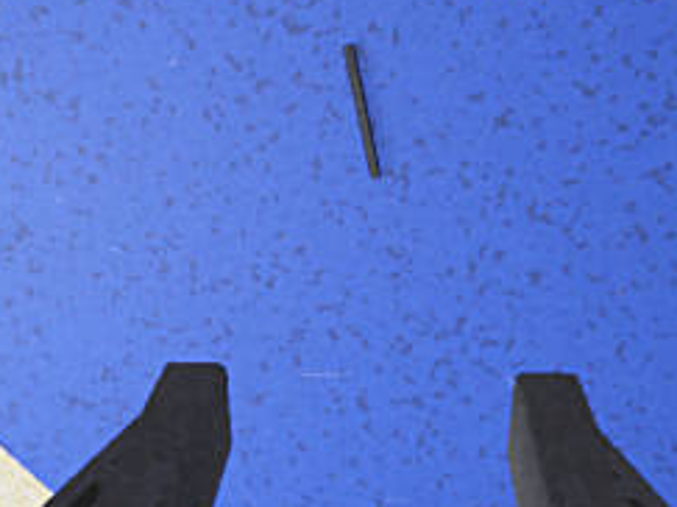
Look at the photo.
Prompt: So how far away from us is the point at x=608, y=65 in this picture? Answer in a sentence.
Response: The camera is 12.5 in from the point at x=608, y=65.

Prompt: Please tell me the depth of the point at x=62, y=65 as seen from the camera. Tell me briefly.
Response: Looks like 13.4 in.

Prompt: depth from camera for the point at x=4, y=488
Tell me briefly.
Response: Around 50.2 in.

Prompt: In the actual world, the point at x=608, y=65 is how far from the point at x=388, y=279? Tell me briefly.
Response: Somewhere around 5.2 in.

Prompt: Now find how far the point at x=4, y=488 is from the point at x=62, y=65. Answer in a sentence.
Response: I'd say 44.3 in.

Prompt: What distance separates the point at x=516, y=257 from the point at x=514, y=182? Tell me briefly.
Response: About 1.4 in, straight-line.

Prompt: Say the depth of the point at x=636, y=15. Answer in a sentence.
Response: I'd say 12.2 in.

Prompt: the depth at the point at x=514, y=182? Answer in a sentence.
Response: The camera is 13.4 in from the point at x=514, y=182.

